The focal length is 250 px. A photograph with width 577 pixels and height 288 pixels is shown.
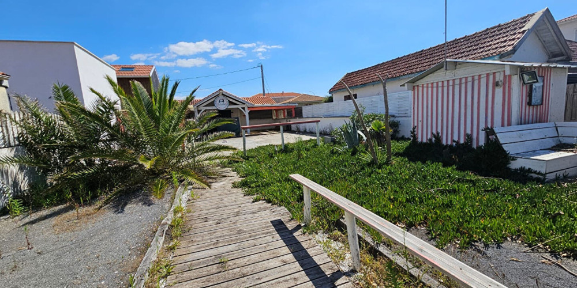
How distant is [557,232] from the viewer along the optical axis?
2543 millimetres

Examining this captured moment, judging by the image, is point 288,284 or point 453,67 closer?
point 288,284

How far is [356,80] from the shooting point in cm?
1631

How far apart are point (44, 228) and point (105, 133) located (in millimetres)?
2907

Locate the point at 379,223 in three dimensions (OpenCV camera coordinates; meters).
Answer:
(0.79, 0.69, 2.15)

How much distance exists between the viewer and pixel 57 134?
5.08 meters

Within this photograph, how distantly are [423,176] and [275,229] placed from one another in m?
3.03

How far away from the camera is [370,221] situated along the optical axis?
213 centimetres

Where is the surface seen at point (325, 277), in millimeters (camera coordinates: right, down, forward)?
(350, 1276, 2373)

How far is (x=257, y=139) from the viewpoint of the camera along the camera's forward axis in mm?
15586

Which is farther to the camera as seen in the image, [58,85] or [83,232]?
[58,85]

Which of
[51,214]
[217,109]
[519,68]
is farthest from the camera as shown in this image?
[217,109]

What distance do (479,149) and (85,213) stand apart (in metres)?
7.63

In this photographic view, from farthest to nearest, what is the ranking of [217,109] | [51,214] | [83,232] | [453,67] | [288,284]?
1. [217,109]
2. [453,67]
3. [51,214]
4. [83,232]
5. [288,284]

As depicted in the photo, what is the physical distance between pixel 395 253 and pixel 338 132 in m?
8.85

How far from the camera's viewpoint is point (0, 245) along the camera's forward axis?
3291mm

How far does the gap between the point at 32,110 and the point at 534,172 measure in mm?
9355

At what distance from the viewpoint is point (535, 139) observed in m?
5.09

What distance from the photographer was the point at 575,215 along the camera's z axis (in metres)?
2.79

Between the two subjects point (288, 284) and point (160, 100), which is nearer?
point (288, 284)

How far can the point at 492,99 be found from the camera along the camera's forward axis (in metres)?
5.63

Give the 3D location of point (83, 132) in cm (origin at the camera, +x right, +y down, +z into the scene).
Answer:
(-430, -25, 521)

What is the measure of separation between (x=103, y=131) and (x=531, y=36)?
506 inches
